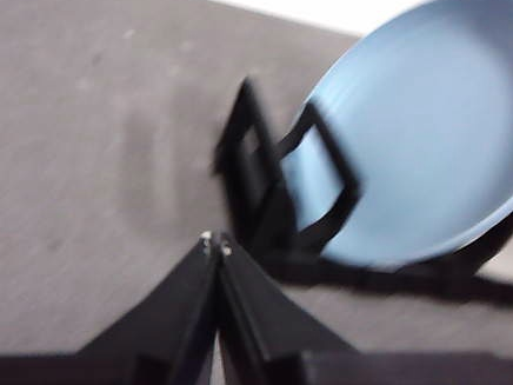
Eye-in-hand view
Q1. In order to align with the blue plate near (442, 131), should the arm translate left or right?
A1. right

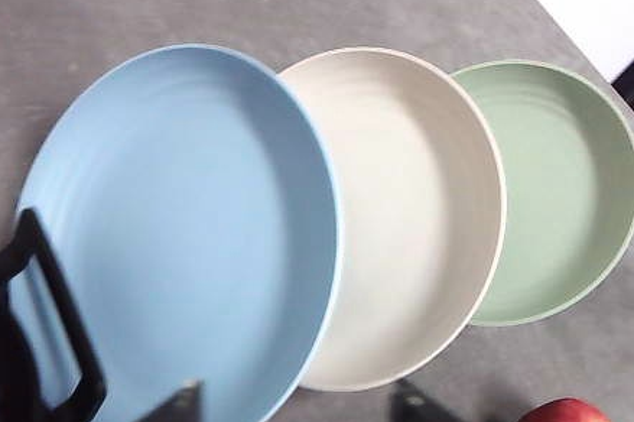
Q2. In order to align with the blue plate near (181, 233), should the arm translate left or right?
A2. left

